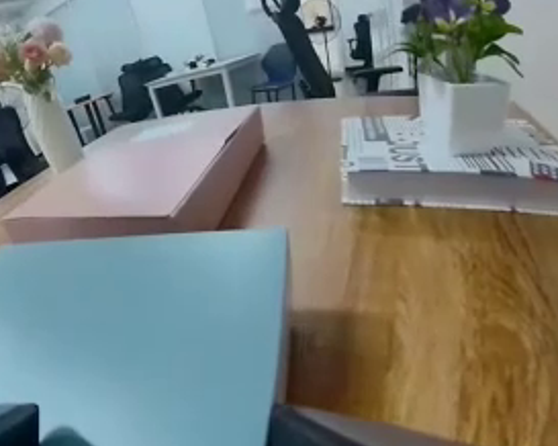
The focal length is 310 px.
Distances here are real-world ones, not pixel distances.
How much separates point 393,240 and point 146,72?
427.7 centimetres

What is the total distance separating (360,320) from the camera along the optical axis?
0.201 metres

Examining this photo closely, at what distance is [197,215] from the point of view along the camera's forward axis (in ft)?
0.827

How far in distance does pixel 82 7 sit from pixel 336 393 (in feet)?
17.786

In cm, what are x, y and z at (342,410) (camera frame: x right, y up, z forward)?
(3.8, -9.3, 15.1)

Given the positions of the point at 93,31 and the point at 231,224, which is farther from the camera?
the point at 93,31

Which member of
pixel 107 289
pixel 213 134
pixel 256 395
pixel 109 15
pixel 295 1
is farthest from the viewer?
pixel 109 15

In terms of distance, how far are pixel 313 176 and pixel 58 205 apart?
286 mm

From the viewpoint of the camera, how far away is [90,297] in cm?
10.9

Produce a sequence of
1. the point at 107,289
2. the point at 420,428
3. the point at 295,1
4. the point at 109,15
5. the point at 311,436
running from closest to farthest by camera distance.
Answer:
1. the point at 311,436
2. the point at 107,289
3. the point at 420,428
4. the point at 295,1
5. the point at 109,15

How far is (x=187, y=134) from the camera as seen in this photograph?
38.4 centimetres

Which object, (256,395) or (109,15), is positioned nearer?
(256,395)

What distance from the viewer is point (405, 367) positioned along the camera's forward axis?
17.1 cm

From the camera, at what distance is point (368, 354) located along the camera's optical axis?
17.9cm

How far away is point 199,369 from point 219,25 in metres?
4.182

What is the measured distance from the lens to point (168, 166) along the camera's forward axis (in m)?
0.293

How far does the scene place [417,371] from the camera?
6.61 inches

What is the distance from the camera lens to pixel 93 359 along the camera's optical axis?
0.089 meters

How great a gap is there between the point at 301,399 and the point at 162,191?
0.619ft

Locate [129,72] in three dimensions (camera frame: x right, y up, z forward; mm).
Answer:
(-1818, 2077, 3590)

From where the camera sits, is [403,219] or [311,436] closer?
[311,436]

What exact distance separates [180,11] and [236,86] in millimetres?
1267

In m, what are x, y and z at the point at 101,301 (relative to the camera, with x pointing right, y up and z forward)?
(-0.070, -0.032, 0.108)
